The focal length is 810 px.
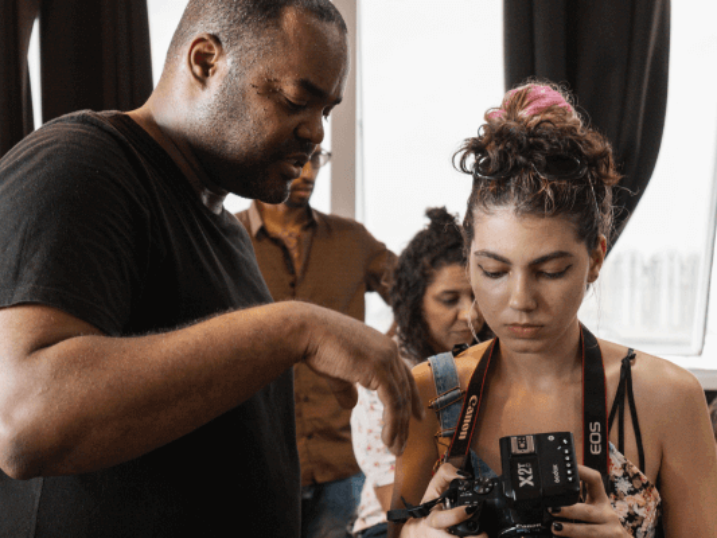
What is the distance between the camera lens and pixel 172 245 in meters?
0.93

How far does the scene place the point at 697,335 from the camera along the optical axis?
3554 millimetres

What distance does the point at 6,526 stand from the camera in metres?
0.86

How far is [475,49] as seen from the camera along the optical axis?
3.50 meters

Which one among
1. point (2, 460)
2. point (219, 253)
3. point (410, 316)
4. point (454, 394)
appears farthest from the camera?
point (410, 316)

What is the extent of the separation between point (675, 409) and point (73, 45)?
107 inches

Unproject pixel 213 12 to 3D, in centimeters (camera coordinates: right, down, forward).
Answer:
(-19, -34, 106)

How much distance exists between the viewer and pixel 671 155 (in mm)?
3519

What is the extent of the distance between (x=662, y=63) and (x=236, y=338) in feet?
9.76

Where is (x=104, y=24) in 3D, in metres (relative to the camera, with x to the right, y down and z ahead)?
(-1.02, -0.98, 3.18)

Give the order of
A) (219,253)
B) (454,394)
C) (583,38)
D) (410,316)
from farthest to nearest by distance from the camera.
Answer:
(583,38) → (410,316) → (454,394) → (219,253)

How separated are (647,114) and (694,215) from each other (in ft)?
1.76

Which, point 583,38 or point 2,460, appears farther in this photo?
point 583,38

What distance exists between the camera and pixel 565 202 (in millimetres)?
1380

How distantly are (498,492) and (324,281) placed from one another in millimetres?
1809

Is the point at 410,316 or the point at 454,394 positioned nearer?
the point at 454,394

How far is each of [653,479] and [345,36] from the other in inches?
33.6

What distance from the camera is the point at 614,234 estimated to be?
3.21 meters

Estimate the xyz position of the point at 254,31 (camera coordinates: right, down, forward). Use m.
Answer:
(-0.13, -0.30, 1.02)

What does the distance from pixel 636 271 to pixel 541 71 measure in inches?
37.7

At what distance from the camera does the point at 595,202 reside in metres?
1.43

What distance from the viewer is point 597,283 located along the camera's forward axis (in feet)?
10.5

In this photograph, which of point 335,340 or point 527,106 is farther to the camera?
point 527,106
